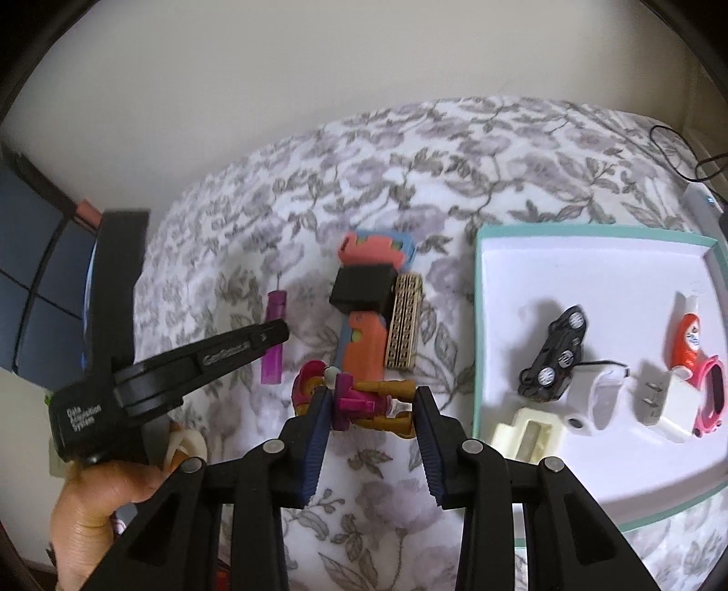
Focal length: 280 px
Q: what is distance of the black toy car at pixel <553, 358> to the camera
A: 14.9 centimeters
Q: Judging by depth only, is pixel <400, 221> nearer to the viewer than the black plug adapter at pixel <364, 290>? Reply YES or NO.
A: NO
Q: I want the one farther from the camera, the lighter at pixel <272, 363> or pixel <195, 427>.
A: Pixel <195, 427>
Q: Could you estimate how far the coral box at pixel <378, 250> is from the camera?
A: 24.9 centimeters
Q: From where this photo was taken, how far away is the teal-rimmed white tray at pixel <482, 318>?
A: 19.0 centimeters
